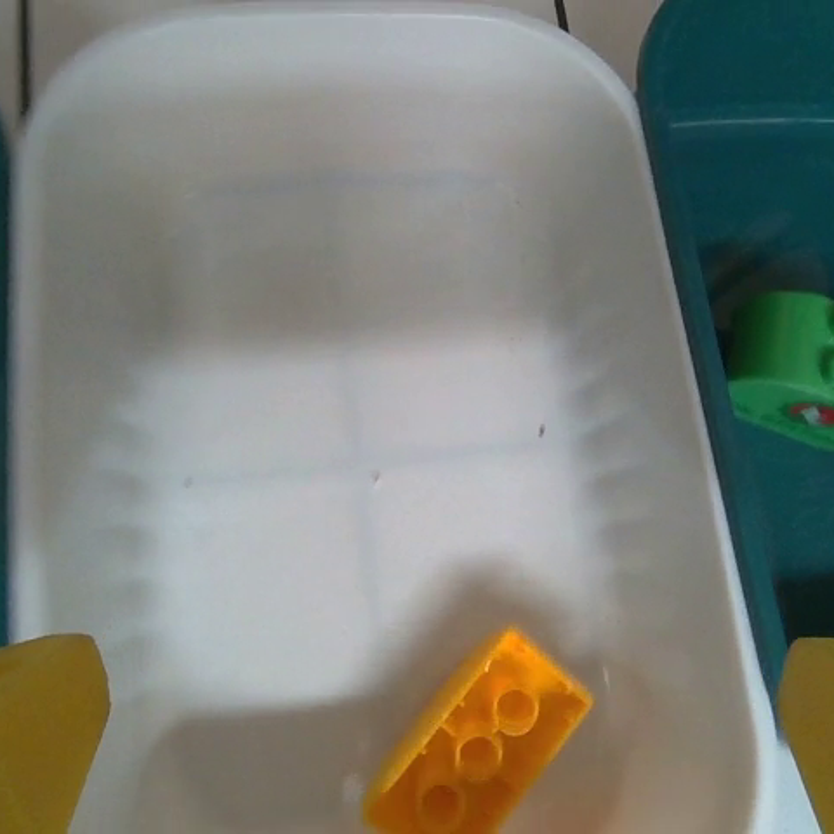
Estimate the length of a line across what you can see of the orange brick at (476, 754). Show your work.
True span ~ 3.3 cm
Endpoints: (432, 720), (524, 793)
Span in the image = sqrt((524 - 432)**2 + (793 - 720)**2) = 117 px
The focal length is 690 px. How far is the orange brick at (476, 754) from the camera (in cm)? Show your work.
Depth = focal length * true span / span in the image = 690 * 3.3 / 117 = 19.5 cm
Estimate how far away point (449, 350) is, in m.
0.232
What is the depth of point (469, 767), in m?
0.186
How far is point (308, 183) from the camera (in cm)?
23.5
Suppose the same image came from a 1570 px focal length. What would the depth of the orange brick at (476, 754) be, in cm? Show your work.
Depth = focal length * true span / span in the image = 1570 * 3.3 / 117 = 44.3 cm
